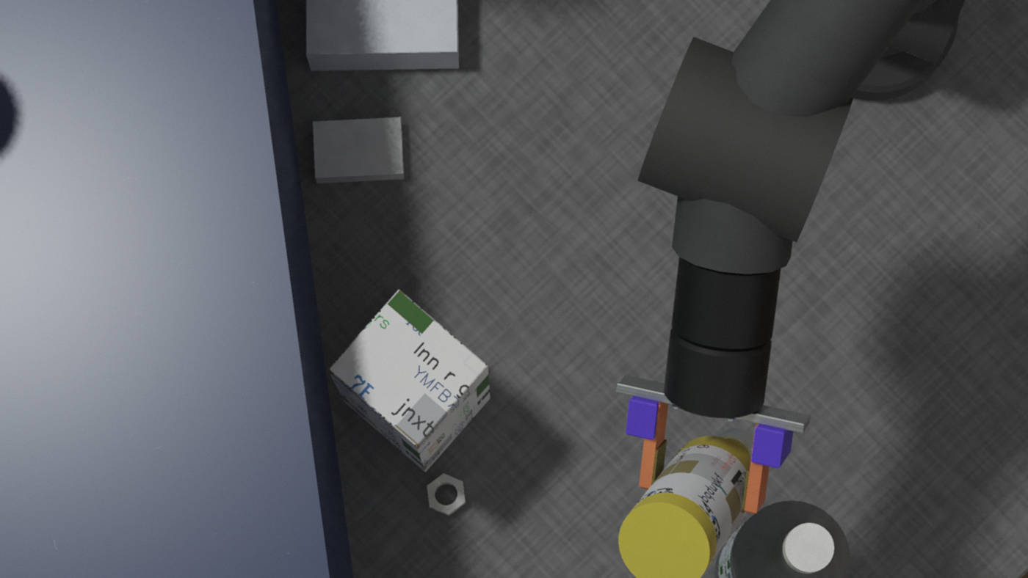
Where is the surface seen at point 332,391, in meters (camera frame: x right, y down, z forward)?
(-0.131, 0.074, 2.113)

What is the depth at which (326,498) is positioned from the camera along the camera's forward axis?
73.84 inches

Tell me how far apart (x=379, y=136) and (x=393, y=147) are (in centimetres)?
1.3

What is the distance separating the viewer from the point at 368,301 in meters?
2.12

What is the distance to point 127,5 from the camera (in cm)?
183.7

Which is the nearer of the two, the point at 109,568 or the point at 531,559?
the point at 109,568

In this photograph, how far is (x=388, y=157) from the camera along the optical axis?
2.12 meters

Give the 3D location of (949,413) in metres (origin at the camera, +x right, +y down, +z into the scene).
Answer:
(0.313, 0.090, 2.111)

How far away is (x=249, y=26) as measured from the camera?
1.83 metres

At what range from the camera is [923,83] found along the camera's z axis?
2.14 metres

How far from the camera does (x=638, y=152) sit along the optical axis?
84.24 inches

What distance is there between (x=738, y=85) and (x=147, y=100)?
1.284ft

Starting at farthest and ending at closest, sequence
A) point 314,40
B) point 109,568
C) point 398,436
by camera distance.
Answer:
1. point 314,40
2. point 398,436
3. point 109,568

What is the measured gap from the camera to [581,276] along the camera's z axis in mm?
2126

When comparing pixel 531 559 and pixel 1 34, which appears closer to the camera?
pixel 1 34

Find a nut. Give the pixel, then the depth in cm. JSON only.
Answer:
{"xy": [438, 483], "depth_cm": 208.9}

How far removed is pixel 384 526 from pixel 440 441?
0.325ft

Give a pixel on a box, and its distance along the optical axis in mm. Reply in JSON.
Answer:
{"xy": [412, 380], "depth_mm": 1923}

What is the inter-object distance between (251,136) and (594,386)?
400mm
